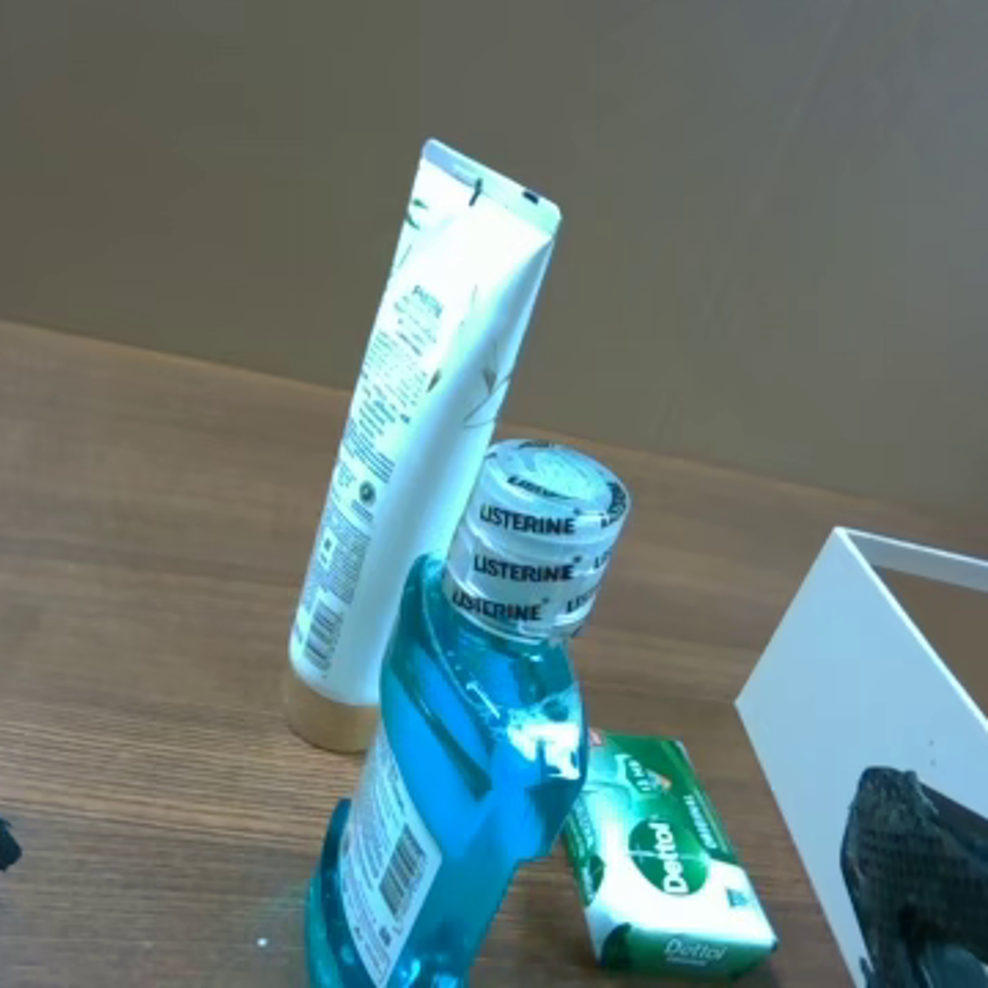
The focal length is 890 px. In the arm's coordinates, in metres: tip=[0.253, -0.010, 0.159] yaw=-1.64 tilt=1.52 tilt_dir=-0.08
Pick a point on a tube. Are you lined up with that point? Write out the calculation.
Tube: pixel (478, 229)
Where the gripper would land if lowered vertically: below the picture
Offset right in the picture ≈ 0.011 m
Offset up in the picture ≈ 0.194 m
Picture right, in the arm's axes = (cos(yaw), sin(yaw)) = (cos(-1.64), sin(-1.64)) = (-0.069, -0.998)
Picture up, in the arm's axes = (-sin(yaw), cos(yaw)) = (0.998, -0.069)
Move = offset right × picture right + offset up × picture up = 0.011 × (-0.069, -0.998) + 0.194 × (0.998, -0.069) = (0.193, -0.024) m
Target = tip + move = (0.253, -0.010) + (0.193, -0.024) = (0.446, -0.034) m
Distance to move = √(0.193² + (-0.024)²) = 0.194 m
Lined up (within 0.02 m)? 0.194 ≥ 0.02, so no
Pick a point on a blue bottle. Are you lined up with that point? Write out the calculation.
Blue bottle: pixel (470, 780)
Where the gripper would land if lowered vertically: below the picture
Offset right in the picture ≈ 0.027 m
Offset up in the picture ≈ 0.067 m
Picture right, in the arm's axes = (cos(yaw), sin(yaw)) = (cos(-1.64), sin(-1.64)) = (-0.069, -0.998)
Picture up, in the arm's axes = (-sin(yaw), cos(yaw)) = (0.998, -0.069)
Move = offset right × picture right + offset up × picture up = 0.027 × (-0.069, -0.998) + 0.067 × (0.998, -0.069) = (0.065, -0.032) m
Target = tip + move = (0.253, -0.010) + (0.065, -0.032) = (0.318, -0.042) m
Distance to move = √(0.065² + (-0.032)²) = 0.072 m
Lined up (within 0.02 m)? 0.072 ≥ 0.02, so no
